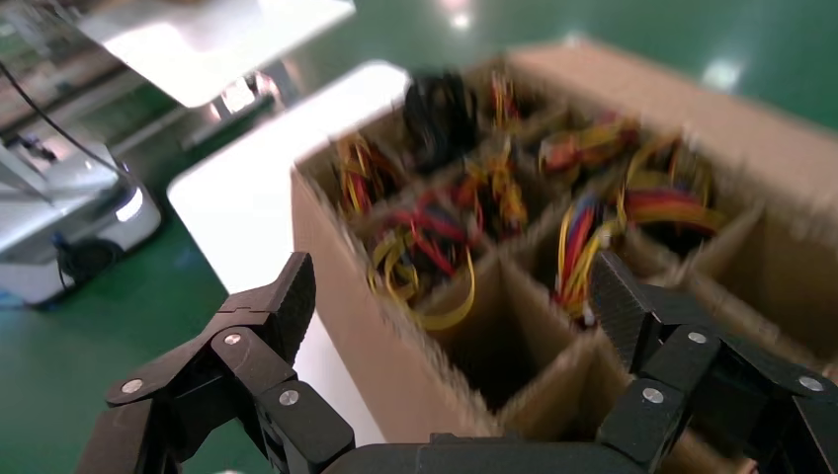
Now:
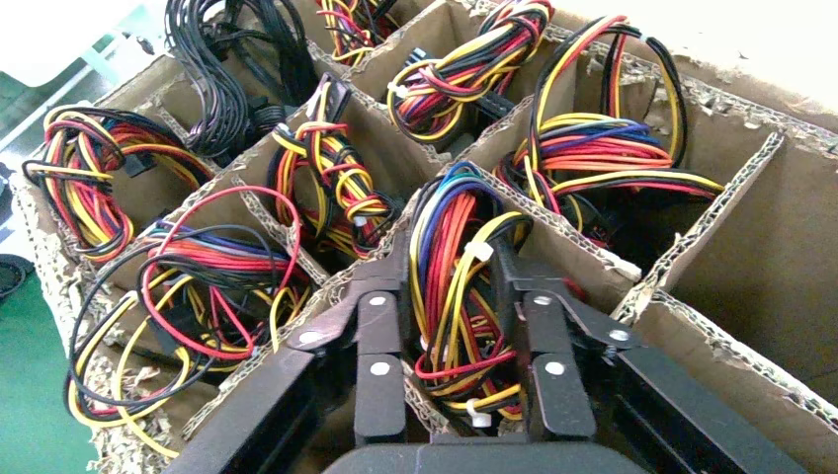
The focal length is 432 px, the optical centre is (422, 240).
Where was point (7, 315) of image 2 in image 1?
[92, 291]
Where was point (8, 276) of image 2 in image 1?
[102, 258]
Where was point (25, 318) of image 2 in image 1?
[106, 294]
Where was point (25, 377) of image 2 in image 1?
[97, 347]
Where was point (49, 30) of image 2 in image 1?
[208, 68]
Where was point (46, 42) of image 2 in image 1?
[205, 77]
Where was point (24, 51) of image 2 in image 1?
[187, 81]
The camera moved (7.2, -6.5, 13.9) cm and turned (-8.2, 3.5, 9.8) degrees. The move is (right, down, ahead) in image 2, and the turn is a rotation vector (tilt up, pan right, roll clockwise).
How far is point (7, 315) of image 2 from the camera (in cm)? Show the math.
In image 1: (92, 291)
Lens distortion: small
Without the rotation = (92, 291) rotated by (8.2, -3.5, -9.8) degrees = (63, 290)
Disparity in x = 63 - 7 = 56 px
Pixels from centre = 63 - 422 = -359 px
Depth = (focal length * move right - pixels from centre * move ahead) / disparity = (432 * 7.2 - (-359) * 13.9) / 56 = (3110.4 - (-4990.1)) / 56 = 8100.5 / 56 = 144.7 cm
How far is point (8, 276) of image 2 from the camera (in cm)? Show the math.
In image 1: (102, 258)
Lens distortion: small
Without the rotation = (102, 258) rotated by (8.2, -3.5, -9.8) degrees = (64, 255)
Disparity in x = 64 - 8 = 56 px
Pixels from centre = 64 - 422 = -358 px
Depth = (focal length * move right - pixels from centre * move ahead) / disparity = (432 * 7.2 - (-358) * 13.9) / 56 = (3110.4 - (-4976.2)) / 56 = 8086.6 / 56 = 144.4 cm
